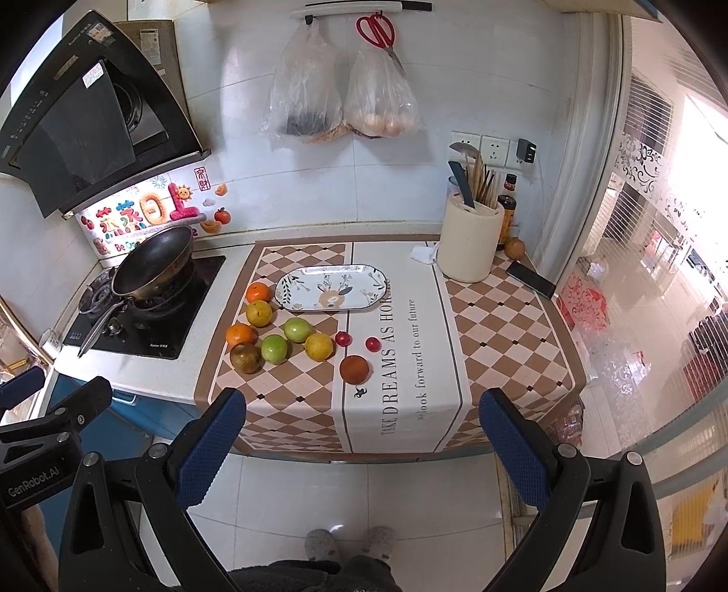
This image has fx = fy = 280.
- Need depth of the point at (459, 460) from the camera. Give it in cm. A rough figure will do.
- 108 cm.
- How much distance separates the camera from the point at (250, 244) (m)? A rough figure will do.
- 0.88 m.
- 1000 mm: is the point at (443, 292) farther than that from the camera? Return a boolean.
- False
